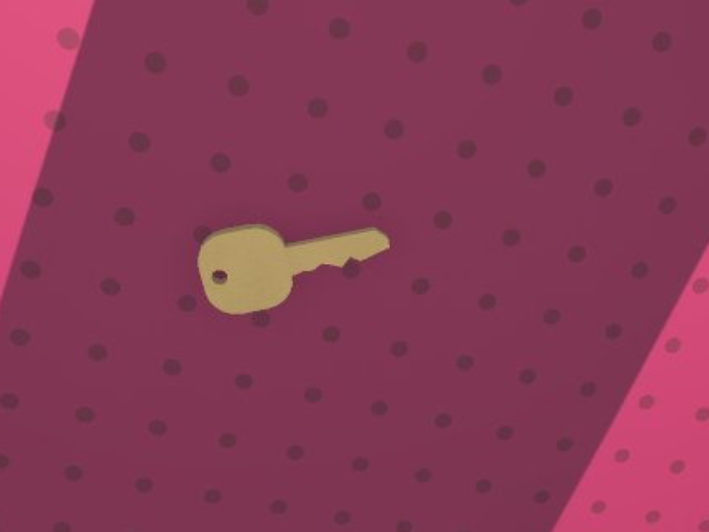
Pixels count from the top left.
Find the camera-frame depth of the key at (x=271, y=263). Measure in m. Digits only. 0.226
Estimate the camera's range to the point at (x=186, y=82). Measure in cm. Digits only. 21.1
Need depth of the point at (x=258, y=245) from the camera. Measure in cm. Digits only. 22.4
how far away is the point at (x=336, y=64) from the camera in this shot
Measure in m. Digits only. 0.212
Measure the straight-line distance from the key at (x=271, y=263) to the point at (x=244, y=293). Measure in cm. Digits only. 1.1
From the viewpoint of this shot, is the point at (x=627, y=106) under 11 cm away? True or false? false
